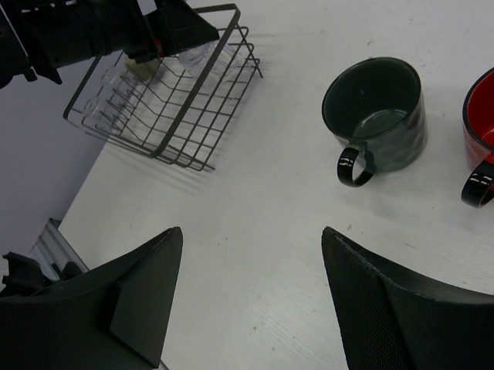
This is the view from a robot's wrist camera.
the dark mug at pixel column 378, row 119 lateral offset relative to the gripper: 14.5 centimetres to the right
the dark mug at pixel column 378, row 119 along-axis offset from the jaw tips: 20.2 centimetres
